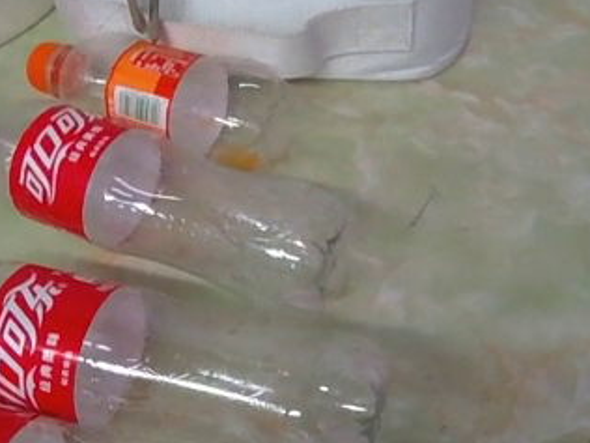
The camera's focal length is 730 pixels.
Tell me the distance between the camera and the red-capped bottles seen at (148, 352). Measure in cm. No need to be exact. Reply in plain English.
Answer: About 29 cm.
How far off is the orange-capped bottle seen at (157, 90) from whoever took this picture (cm)? No need to be exact. Reply in plain English.
Answer: It's roughly 37 cm from the lens.
distance camera the surface at (417, 53)
Measure in cm. No need to be exact. Reply in plain English.
Answer: Maybe 41 cm.
